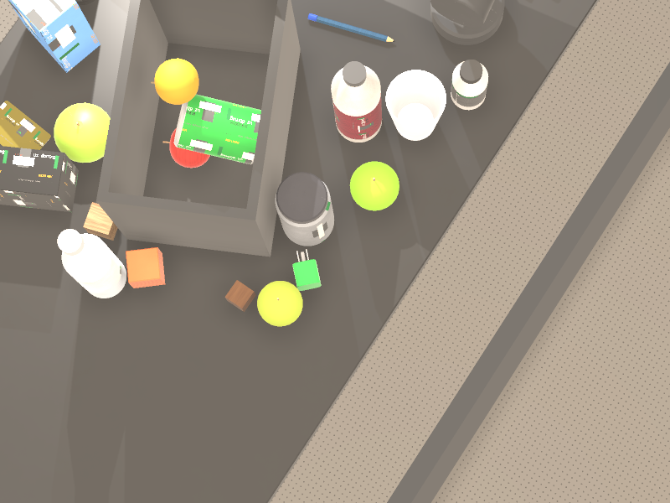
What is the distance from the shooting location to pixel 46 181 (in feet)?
6.751

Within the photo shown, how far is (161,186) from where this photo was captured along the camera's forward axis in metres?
2.144

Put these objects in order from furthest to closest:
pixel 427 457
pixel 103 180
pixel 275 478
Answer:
pixel 275 478 > pixel 103 180 > pixel 427 457

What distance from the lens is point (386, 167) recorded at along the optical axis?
2.086 m

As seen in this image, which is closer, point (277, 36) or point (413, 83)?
point (277, 36)

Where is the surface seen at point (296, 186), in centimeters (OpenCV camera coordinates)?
(-5.0, -8.3, 199.2)

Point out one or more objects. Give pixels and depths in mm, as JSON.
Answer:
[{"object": "block", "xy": [100, 223], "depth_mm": 2102}, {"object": "charger", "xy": [306, 273], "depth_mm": 2074}]

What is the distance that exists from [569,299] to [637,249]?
0.167 metres

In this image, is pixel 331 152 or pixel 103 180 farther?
pixel 331 152

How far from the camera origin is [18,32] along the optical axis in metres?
2.203

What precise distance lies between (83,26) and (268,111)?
33.8cm

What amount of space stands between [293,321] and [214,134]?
0.270m

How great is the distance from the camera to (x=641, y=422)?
115.64 inches

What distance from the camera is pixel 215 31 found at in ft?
6.928

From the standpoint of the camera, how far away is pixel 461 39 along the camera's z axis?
2147 mm

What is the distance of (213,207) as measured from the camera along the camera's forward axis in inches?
75.20

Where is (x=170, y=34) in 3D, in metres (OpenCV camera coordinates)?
(-0.229, -0.301, 2.151)

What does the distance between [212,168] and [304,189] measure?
0.674 feet
